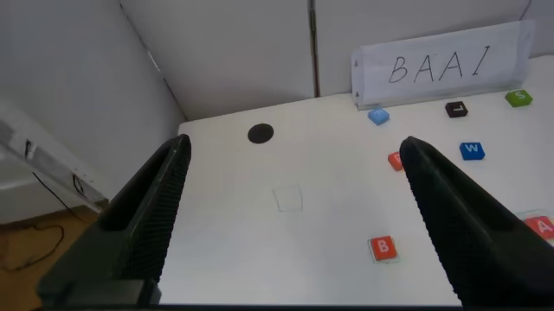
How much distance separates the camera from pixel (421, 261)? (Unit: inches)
16.4 inches
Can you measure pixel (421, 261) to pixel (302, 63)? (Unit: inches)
16.8 inches
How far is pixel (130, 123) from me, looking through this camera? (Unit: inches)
19.3 inches
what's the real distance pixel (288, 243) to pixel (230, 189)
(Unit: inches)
6.2 inches
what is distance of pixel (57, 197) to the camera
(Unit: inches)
50.0 inches
